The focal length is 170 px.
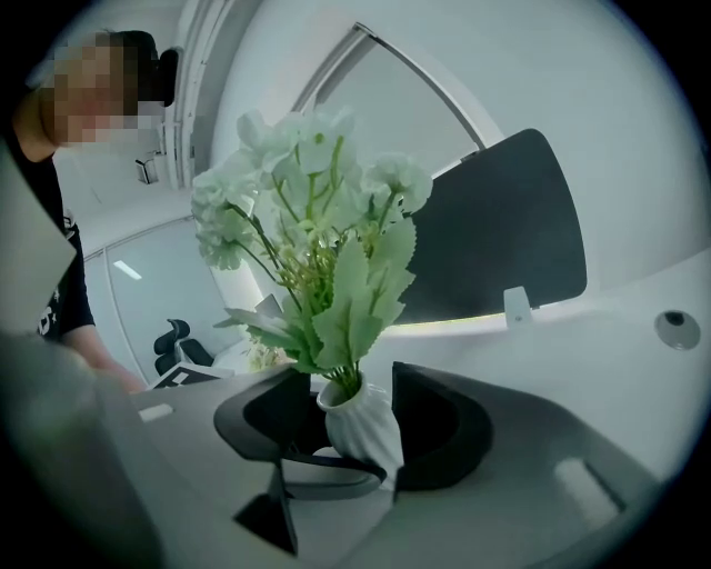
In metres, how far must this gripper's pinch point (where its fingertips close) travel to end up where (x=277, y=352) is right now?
0.46

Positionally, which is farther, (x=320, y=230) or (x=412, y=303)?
(x=412, y=303)

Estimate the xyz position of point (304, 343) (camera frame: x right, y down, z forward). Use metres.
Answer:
(-0.024, 0.032, 0.081)

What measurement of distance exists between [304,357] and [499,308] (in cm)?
29.3

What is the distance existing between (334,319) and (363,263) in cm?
2.9

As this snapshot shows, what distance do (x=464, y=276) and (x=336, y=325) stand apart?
0.25 m

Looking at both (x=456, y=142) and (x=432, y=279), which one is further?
(x=456, y=142)

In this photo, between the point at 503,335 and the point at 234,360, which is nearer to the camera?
the point at 503,335

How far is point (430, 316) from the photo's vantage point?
1.013 ft

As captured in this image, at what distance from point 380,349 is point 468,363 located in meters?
0.19

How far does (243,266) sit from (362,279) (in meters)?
2.12

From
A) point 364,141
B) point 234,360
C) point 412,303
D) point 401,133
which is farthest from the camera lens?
point 234,360

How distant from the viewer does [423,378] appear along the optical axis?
68 millimetres

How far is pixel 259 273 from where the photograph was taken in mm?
1558

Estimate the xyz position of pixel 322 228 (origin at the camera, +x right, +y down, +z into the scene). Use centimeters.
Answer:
(-1.5, -2.7, 8.3)

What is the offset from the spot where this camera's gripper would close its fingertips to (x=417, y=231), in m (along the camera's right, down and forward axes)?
(0.113, -0.135, 0.155)

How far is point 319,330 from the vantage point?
77 millimetres

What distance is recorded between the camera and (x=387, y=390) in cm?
22.7

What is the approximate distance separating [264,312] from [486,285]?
1393 millimetres

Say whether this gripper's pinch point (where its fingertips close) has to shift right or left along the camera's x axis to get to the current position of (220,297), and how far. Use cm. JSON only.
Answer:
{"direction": "left", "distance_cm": 143.4}

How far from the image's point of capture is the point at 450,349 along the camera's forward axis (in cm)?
24.5

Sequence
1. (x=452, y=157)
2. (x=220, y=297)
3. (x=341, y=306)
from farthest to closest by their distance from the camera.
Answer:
(x=220, y=297)
(x=452, y=157)
(x=341, y=306)

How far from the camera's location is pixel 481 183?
17.2 cm

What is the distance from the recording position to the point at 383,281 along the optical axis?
87 mm

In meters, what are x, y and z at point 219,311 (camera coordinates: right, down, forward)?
(-1.432, 0.326, 1.513)

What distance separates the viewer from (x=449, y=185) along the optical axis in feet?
0.66

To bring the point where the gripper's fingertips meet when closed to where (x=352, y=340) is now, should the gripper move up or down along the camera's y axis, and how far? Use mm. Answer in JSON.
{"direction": "up", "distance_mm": 23}
